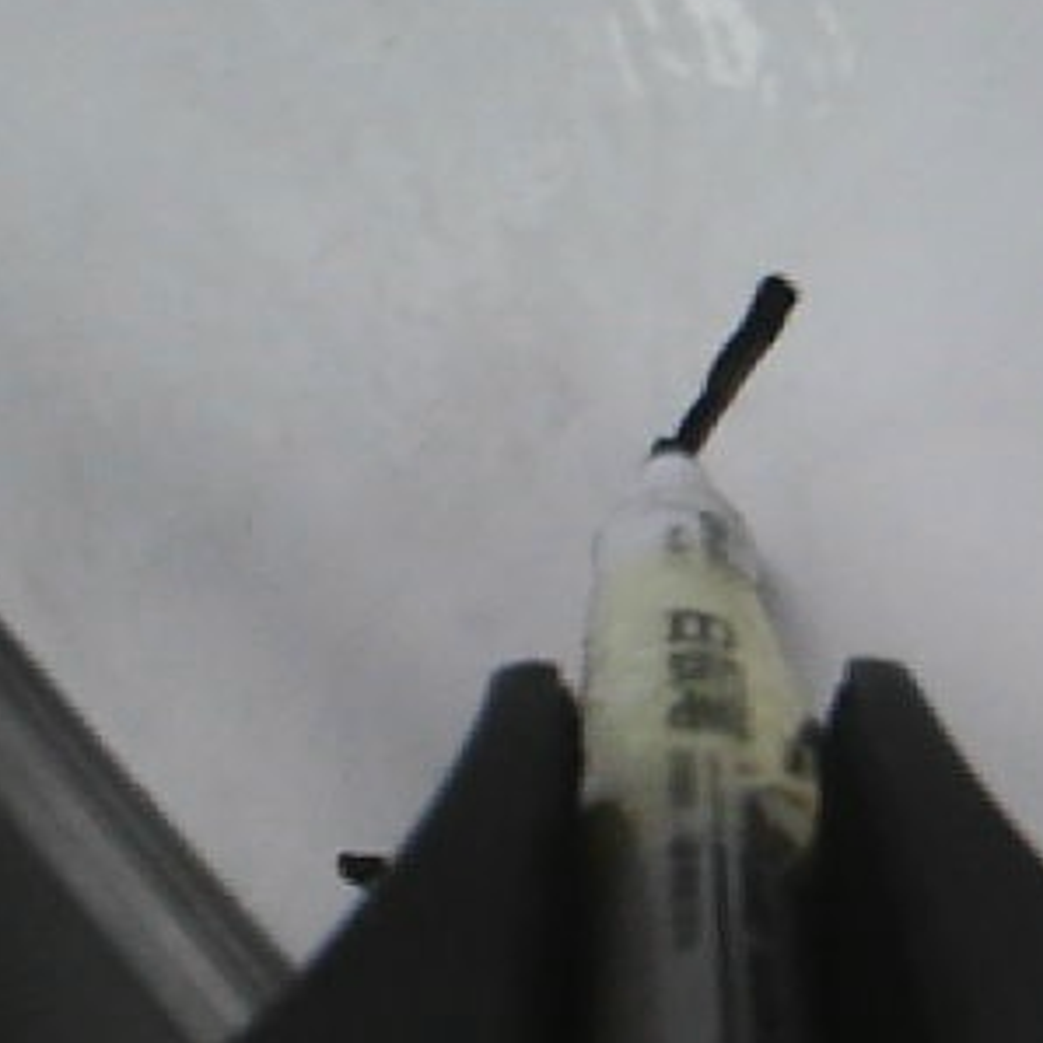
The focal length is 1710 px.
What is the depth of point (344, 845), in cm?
23.8
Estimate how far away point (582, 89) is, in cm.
21.9
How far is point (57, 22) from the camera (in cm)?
26.8
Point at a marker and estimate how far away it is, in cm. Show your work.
Location: (694, 719)
Edges: (586, 743), (813, 743)
Size in the image = 813 − 586 = 227 px
True size ≈ 1.3 cm
Depth = focal length × true size / size in the image = 1710 × 1.3 / 227 = 9.8 cm
